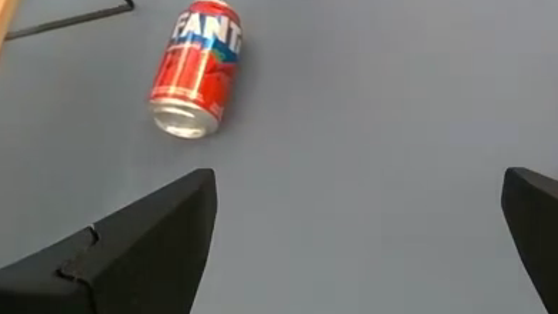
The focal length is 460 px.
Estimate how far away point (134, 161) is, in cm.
42.1
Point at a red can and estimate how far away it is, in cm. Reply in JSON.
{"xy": [190, 92], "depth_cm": 38.1}
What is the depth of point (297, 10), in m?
0.471
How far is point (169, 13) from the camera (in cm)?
51.2
